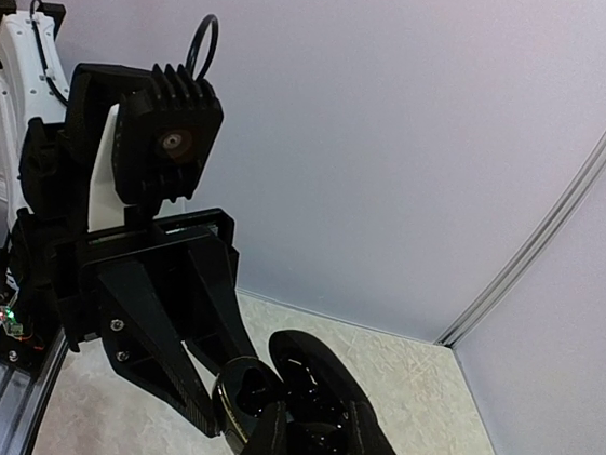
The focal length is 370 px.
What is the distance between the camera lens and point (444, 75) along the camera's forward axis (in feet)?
1.571

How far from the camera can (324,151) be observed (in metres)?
0.533

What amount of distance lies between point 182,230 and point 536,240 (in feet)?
2.336

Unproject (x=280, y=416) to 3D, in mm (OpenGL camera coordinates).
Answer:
(-6, -48, -85)

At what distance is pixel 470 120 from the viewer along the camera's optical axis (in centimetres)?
52.0

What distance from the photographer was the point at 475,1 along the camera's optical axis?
418mm

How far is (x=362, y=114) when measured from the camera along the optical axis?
50.6 centimetres

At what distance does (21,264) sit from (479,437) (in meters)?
0.738

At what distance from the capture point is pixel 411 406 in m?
0.548

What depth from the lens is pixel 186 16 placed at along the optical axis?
412 millimetres

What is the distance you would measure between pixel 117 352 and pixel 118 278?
4.0 centimetres

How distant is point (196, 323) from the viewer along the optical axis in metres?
0.170

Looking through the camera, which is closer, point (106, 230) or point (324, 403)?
point (324, 403)

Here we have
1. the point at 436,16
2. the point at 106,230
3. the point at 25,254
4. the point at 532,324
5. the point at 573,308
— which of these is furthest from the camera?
the point at 532,324

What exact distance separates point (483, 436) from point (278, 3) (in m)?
0.782

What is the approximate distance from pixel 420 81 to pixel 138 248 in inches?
18.28

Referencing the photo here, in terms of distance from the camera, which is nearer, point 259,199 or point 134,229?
point 134,229

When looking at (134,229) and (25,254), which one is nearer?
(134,229)

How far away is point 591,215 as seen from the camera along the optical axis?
549mm

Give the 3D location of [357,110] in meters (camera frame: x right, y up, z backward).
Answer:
(0.076, 0.166, -0.503)

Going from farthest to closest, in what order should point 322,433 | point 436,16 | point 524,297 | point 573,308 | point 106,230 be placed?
point 524,297, point 573,308, point 436,16, point 106,230, point 322,433

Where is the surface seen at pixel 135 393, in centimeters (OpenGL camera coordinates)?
(-19.3, -19.0, -36.5)

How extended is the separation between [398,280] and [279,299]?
0.228 meters
